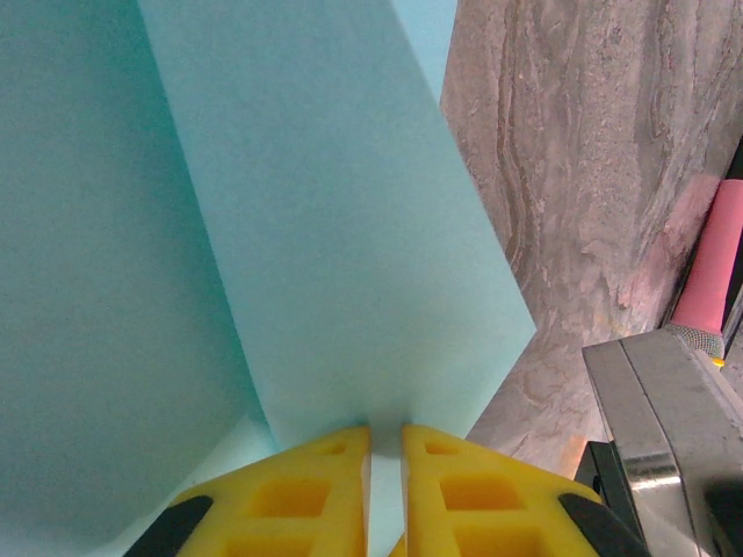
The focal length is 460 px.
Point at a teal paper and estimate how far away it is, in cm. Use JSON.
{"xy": [380, 313], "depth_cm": 9.2}
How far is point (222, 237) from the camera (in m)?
0.073
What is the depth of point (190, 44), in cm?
6.1
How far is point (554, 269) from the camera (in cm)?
18.7
